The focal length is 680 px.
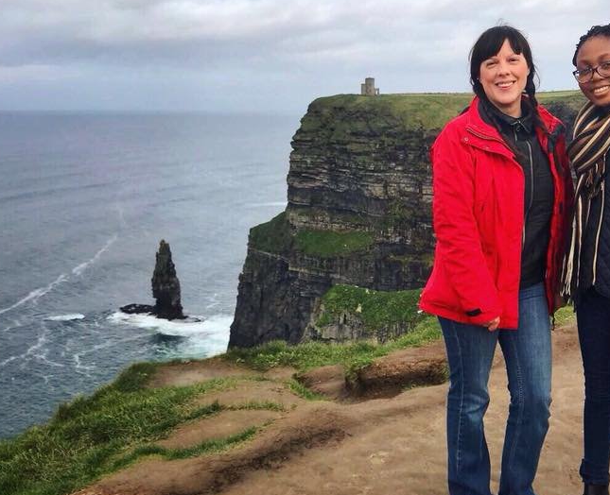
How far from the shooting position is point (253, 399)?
10.7 metres

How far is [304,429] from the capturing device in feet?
26.8

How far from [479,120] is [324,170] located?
62976 mm

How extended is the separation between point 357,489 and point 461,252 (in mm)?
2879

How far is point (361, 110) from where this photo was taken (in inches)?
2755

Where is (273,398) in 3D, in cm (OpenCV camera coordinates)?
(-50, 242, 1091)

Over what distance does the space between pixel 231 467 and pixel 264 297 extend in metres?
57.5

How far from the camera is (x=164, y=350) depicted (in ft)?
186

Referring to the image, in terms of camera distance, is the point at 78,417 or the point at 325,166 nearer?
the point at 78,417

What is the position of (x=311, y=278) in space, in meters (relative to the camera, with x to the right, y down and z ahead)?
(0.63, 2.83, 62.56)

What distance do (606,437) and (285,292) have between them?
194ft

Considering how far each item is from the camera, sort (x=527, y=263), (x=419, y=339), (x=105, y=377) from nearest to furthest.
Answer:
(x=527, y=263) < (x=419, y=339) < (x=105, y=377)

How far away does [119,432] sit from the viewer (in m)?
9.49

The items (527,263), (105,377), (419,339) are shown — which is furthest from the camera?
(105,377)

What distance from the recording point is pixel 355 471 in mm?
6988

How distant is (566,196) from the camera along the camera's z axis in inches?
209

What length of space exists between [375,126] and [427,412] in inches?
2385

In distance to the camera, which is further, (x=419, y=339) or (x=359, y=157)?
(x=359, y=157)

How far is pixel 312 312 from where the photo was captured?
55953 mm

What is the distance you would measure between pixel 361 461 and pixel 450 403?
2054 mm

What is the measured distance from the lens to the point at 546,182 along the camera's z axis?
203 inches

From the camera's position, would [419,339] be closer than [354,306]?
Yes

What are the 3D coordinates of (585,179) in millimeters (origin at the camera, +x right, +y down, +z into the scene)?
(2145, -516, 5115)
